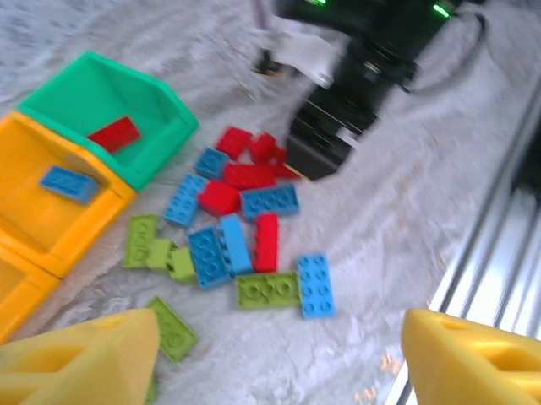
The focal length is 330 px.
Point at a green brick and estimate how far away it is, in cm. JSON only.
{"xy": [144, 225], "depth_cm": 39.1}
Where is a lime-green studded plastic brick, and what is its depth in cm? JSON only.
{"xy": [267, 290], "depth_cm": 33.8}
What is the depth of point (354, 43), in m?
0.249
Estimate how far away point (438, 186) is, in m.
0.401
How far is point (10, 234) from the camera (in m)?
0.334
